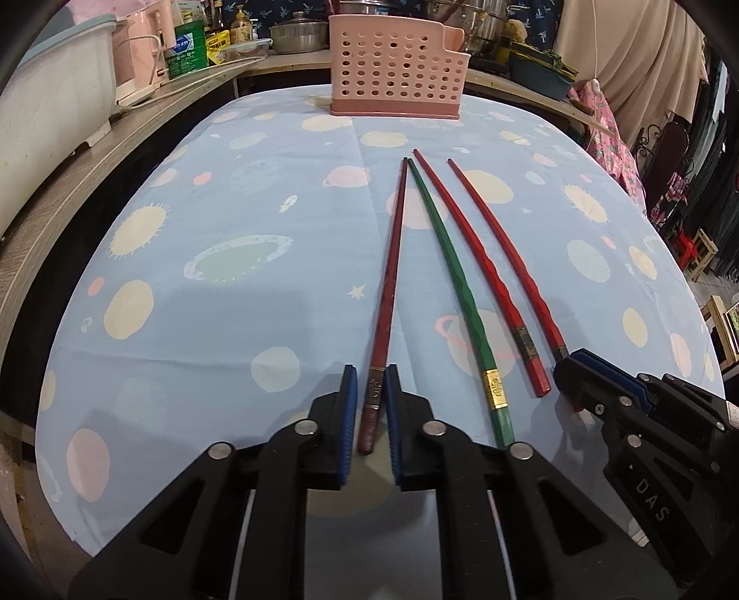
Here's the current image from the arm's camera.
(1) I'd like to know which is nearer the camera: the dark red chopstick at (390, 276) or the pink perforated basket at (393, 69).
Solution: dark red chopstick
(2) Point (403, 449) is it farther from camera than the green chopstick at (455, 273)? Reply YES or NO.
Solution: NO
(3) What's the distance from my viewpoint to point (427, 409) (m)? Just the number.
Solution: 0.091
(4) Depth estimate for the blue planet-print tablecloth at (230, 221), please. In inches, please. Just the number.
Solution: 7.3
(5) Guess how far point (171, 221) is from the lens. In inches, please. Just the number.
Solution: 7.3
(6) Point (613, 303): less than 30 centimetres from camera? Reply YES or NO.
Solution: YES
